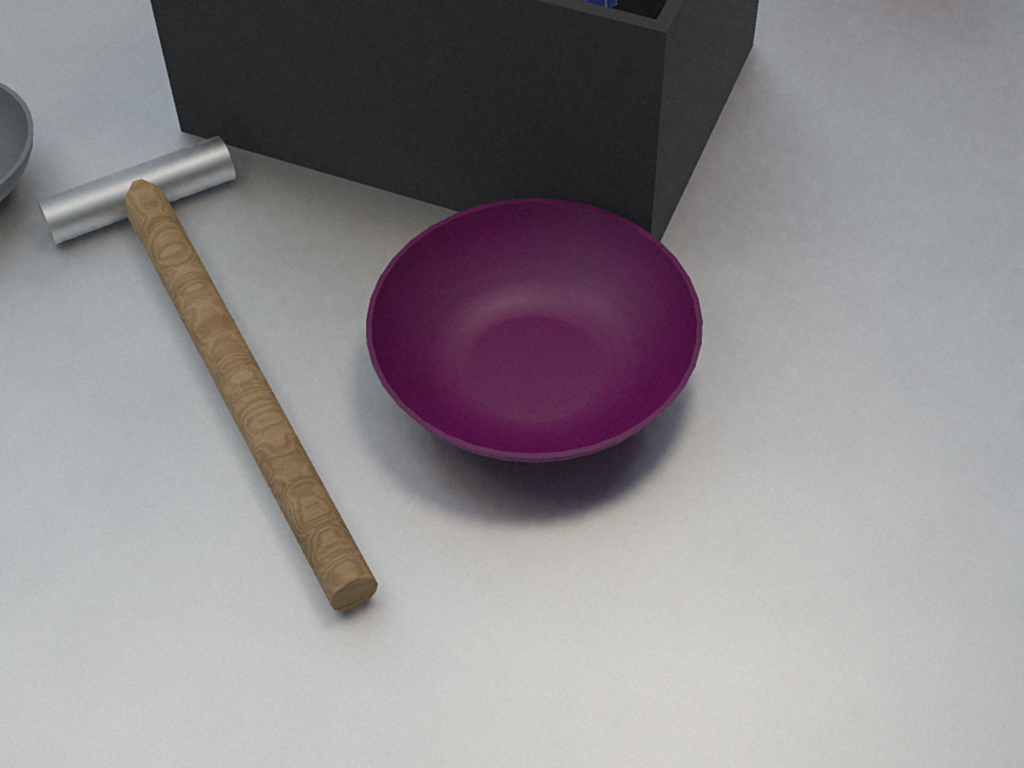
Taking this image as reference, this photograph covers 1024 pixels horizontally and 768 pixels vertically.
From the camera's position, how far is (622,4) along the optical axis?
1.058 metres

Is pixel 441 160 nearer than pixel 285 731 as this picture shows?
No

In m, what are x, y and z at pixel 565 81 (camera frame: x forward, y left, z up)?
(0.856, -0.027, 0.155)

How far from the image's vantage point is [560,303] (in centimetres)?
91.8

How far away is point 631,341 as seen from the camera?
2.939 ft

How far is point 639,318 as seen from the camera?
89.8 cm

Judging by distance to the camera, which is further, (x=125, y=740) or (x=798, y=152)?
(x=798, y=152)

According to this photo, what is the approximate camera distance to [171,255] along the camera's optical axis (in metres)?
0.916

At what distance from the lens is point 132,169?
0.956m

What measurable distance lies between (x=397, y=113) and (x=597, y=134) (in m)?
0.120

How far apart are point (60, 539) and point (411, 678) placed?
19.5 centimetres

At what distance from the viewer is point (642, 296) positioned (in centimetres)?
90.0

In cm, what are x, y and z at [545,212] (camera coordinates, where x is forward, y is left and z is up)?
(91.4, -1.8, 9.4)

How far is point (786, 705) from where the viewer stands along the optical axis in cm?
77.4

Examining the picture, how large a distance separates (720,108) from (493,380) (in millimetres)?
245

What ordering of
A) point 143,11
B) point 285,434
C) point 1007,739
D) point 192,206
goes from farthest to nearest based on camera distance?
point 143,11 → point 192,206 → point 285,434 → point 1007,739

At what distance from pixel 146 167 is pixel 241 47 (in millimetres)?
90
